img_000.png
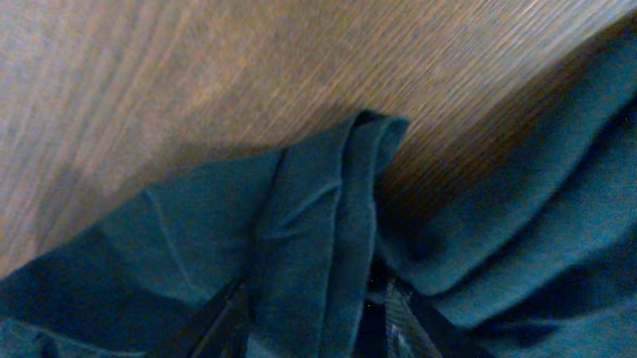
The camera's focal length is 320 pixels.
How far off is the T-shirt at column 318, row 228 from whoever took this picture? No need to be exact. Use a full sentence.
The camera sees the T-shirt at column 318, row 228 at a depth of 98 millimeters.
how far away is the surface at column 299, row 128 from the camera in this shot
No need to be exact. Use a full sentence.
The camera sees the surface at column 299, row 128 at a depth of 112 millimeters.
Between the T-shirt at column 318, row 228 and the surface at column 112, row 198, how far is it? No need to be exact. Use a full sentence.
The distance from the surface at column 112, row 198 to the T-shirt at column 318, row 228 is 98 millimeters.
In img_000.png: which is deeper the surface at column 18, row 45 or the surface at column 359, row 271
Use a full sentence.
Of the surface at column 18, row 45 and the surface at column 359, row 271, the camera is farther from the surface at column 18, row 45.
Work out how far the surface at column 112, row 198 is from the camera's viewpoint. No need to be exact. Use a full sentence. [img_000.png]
The camera is separated from the surface at column 112, row 198 by 138 millimeters.
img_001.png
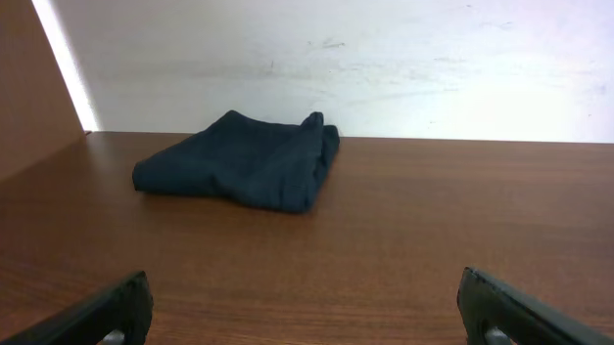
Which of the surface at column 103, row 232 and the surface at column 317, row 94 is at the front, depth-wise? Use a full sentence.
For the surface at column 103, row 232 versus the surface at column 317, row 94, closer to the camera is the surface at column 103, row 232.
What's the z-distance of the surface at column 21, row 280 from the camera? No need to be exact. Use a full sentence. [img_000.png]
The surface at column 21, row 280 sits 132 millimeters from the camera.
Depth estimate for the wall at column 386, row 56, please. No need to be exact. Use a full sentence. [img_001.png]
The z-distance from the camera to the wall at column 386, row 56 is 549 millimeters.
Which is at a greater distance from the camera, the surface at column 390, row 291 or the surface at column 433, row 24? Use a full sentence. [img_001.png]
As for the surface at column 390, row 291 and the surface at column 433, row 24, the farther away is the surface at column 433, row 24.
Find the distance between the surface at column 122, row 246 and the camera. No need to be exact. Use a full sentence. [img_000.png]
Seen from the camera, the surface at column 122, row 246 lies at a depth of 130 millimeters.
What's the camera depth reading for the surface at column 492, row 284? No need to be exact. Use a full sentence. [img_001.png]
From the look of it, the surface at column 492, row 284 is 79 millimeters from the camera.
